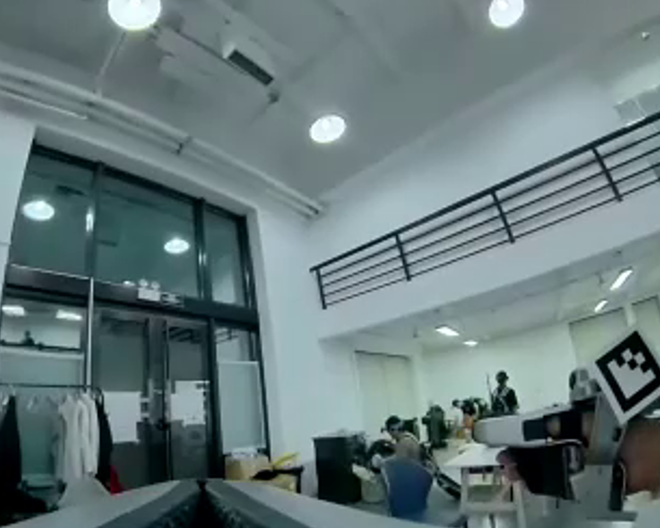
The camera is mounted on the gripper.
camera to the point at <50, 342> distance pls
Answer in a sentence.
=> The point at <50, 342> sits 245 cm from the camera.
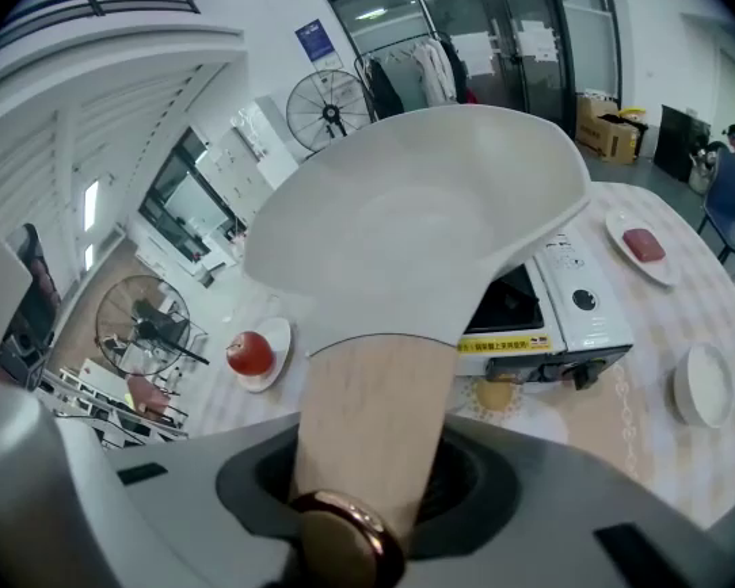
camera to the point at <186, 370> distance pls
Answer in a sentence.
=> The point at <186, 370> sits 276 cm from the camera.
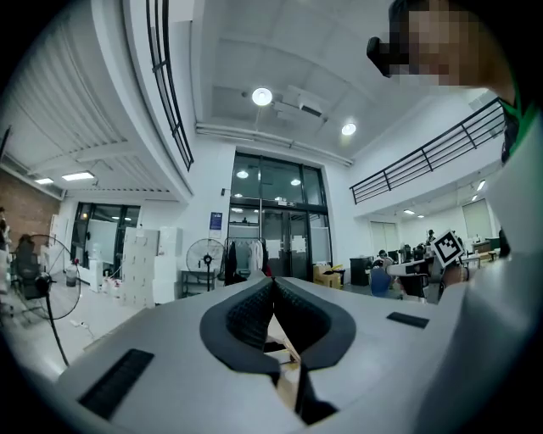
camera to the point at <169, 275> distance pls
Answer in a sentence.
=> The point at <169, 275> sits 222 cm from the camera.
